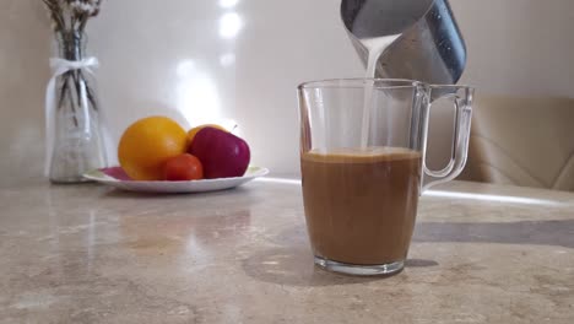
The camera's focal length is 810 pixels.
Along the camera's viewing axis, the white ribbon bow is 975 millimeters out.
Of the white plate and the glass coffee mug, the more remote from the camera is the white plate.
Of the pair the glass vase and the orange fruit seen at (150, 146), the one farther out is the glass vase.
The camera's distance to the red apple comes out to 863 millimeters.
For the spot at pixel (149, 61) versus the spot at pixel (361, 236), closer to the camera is the spot at pixel (361, 236).
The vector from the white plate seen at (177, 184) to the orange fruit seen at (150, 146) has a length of 56 millimeters.
